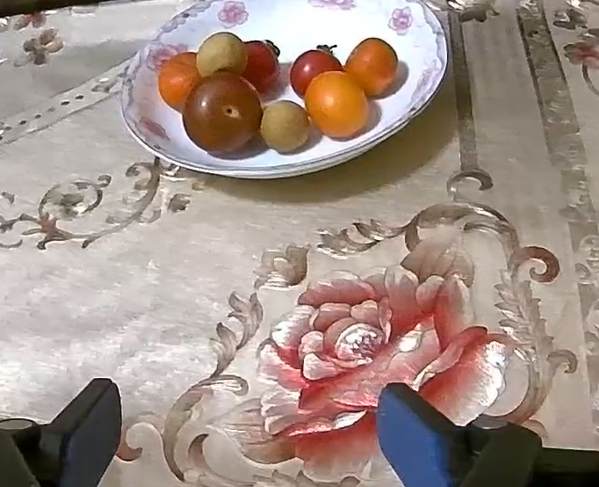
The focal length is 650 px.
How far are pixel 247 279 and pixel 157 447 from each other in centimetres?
8.8

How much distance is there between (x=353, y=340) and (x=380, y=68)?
0.495 ft

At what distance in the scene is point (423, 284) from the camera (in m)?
0.282

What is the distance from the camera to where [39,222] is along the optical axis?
34.4 cm

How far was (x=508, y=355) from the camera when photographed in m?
0.252

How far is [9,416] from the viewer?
268 millimetres

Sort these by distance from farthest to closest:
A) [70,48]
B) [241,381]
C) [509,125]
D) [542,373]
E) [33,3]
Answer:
[33,3], [70,48], [509,125], [241,381], [542,373]

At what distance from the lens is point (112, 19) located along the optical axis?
18.01 inches

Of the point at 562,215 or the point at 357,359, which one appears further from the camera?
the point at 562,215

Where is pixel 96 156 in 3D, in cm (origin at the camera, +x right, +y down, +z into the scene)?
(-12.1, -5.2, 37.2)

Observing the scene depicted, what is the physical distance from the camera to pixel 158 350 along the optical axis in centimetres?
28.2

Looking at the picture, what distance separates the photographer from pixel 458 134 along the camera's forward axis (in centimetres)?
33.7

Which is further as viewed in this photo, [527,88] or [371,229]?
[527,88]

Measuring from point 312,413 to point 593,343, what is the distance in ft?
0.390

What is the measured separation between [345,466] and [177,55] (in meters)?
0.246

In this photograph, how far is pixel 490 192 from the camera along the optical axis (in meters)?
0.308

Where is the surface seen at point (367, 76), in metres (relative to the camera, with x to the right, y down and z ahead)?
(0.037, -0.089, 0.338)

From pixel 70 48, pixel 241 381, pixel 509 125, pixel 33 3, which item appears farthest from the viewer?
pixel 33 3

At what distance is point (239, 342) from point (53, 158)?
0.185m

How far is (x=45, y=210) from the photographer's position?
0.348 m

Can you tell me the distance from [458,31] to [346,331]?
0.225 metres

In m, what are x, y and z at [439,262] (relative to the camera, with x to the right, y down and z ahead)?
(0.063, 0.008, 0.288)

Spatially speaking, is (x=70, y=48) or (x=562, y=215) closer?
(x=562, y=215)
